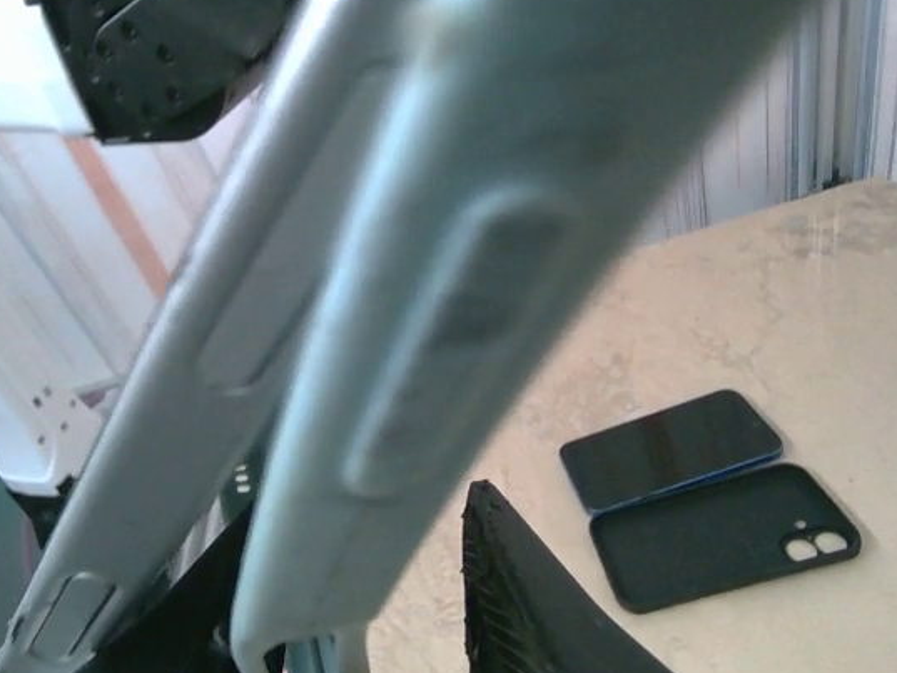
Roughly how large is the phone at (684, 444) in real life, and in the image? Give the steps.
Actual span ≈ 14.5 cm
Edges: (573, 482), (762, 419)
Apparent span = sqrt((762 - 573)^2 + (482 - 419)^2) = 199 px
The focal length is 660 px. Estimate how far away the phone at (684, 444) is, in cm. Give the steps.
Depth = focal length * actual span / apparent span = 660 * 14.5 / 199 = 48.1 cm
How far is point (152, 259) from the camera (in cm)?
77.6
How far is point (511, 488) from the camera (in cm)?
51.8
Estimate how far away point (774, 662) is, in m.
0.36
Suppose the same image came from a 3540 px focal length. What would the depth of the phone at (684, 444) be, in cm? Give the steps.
Depth = focal length * actual span / apparent span = 3540 * 14.5 / 199 = 257.9 cm
